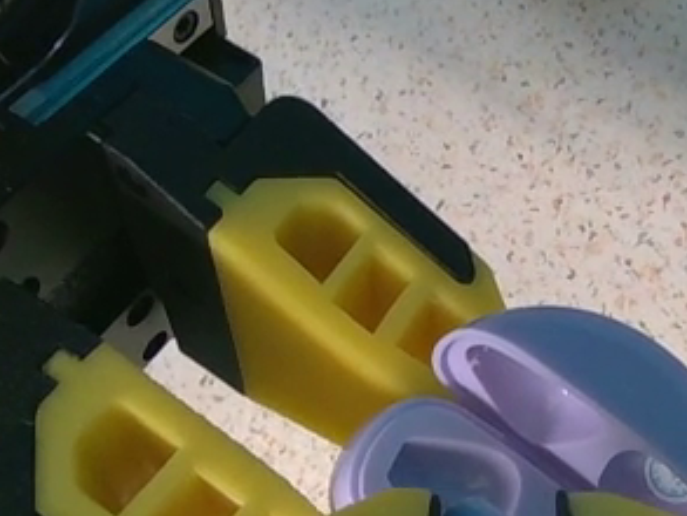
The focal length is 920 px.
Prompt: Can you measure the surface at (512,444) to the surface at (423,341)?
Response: About 21 millimeters

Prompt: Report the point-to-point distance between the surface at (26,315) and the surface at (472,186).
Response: About 227 millimeters

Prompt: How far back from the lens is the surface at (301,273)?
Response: About 129 millimeters

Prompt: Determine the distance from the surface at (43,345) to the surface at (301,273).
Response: About 33 millimeters

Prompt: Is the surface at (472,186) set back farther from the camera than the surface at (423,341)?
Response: Yes

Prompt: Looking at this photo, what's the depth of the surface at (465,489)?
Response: About 117 millimeters

